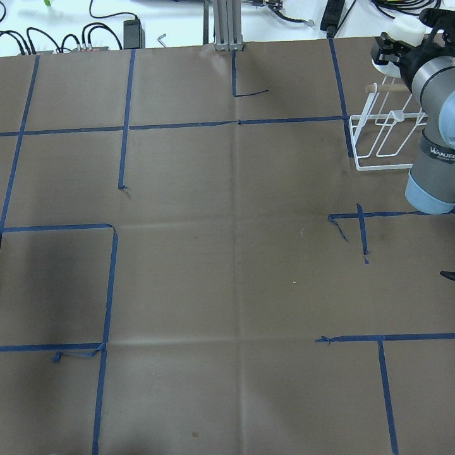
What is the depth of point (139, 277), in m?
0.846
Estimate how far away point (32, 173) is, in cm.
95.5
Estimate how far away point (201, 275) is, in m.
0.839
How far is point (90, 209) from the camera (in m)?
0.912
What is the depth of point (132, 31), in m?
1.213
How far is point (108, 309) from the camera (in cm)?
82.9
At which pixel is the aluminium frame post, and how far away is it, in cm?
(227, 14), 97.5 cm
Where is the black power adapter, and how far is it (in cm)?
(134, 36), 119.3 cm
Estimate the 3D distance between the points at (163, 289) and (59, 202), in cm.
30.0
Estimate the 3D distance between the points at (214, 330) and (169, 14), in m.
0.910
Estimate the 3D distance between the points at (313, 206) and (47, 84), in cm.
69.5
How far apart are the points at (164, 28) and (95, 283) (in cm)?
76.3
